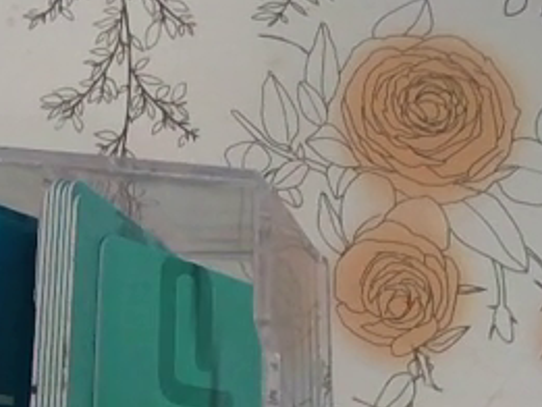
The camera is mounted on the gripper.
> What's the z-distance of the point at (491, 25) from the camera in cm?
approximately 20.1 cm
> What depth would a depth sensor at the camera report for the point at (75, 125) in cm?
approximately 17.9 cm
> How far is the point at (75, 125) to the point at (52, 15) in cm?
approximately 2.8 cm
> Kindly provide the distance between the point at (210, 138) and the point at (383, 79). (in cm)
approximately 4.1 cm
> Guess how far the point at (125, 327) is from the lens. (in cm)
approximately 12.3 cm
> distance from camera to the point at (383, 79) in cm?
approximately 19.3 cm
